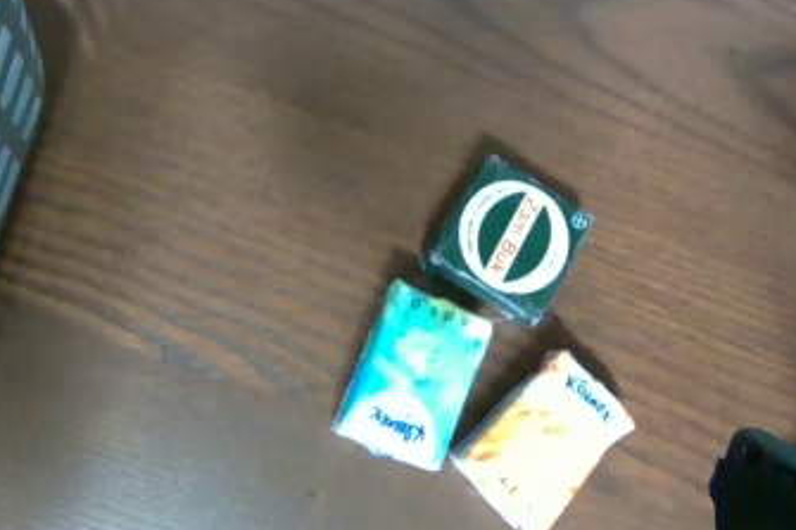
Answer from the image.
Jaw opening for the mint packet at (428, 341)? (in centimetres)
~5.0 cm
